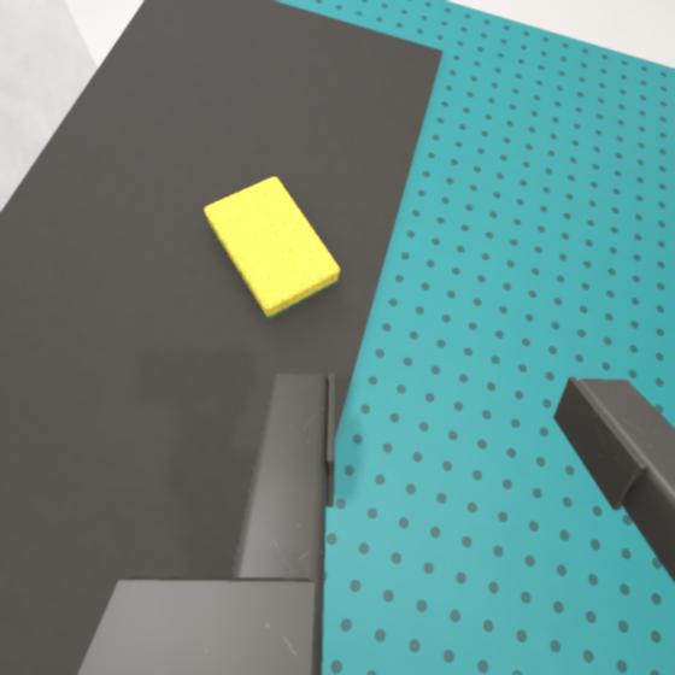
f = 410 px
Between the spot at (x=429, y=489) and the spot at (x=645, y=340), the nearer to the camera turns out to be the spot at (x=429, y=489).
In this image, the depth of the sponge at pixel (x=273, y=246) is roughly thirty-five centimetres.
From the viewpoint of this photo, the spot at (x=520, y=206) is forty-two centimetres away.
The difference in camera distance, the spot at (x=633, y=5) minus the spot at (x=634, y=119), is one hundred twenty-seven centimetres.
